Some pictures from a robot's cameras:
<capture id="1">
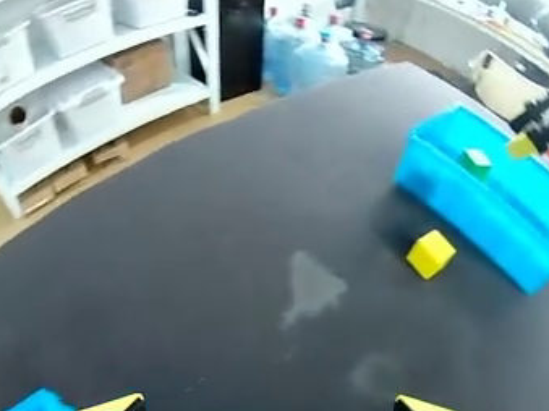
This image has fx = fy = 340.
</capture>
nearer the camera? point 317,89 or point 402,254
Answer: point 402,254
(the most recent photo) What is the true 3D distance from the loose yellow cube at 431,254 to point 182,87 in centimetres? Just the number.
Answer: 161.8
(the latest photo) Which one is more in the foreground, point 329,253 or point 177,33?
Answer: point 329,253
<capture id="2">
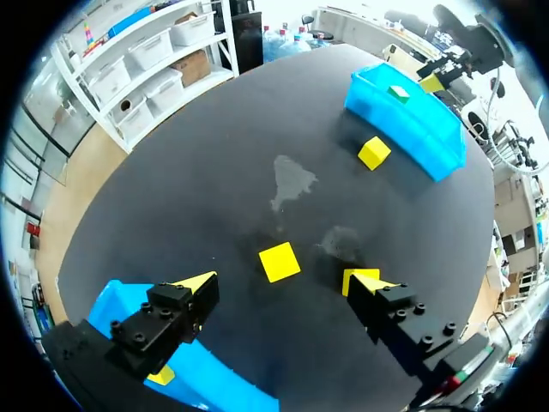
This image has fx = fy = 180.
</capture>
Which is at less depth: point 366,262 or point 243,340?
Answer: point 243,340
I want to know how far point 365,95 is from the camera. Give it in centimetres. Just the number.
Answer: 22.1
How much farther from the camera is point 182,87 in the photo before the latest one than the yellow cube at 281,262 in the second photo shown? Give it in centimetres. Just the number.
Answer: 148.0
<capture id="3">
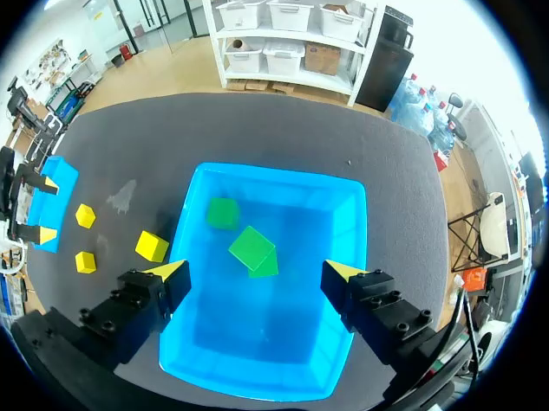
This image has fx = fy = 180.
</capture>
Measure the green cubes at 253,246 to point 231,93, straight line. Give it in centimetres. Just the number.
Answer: 31.1
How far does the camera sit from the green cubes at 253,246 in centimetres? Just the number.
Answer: 15.0
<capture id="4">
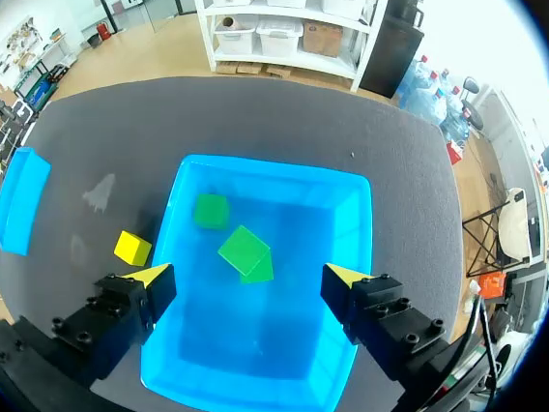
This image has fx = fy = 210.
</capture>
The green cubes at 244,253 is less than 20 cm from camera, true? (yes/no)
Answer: yes
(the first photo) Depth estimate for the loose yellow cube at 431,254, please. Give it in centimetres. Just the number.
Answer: 29.4
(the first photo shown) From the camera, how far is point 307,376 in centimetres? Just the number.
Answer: 23.8
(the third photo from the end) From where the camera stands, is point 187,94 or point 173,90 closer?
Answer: point 173,90
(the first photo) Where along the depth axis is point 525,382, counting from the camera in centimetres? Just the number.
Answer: 23.5
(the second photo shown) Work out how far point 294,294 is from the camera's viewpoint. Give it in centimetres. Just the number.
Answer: 17.7
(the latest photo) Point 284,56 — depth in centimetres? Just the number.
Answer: 112.5
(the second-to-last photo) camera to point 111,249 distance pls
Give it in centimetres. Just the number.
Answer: 20.4
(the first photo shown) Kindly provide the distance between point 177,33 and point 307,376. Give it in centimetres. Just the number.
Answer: 190.2
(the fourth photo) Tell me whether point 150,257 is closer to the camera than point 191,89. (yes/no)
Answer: yes
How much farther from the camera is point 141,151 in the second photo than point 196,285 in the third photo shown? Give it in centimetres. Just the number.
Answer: 5.0
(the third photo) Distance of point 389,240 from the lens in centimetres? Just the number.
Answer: 21.7
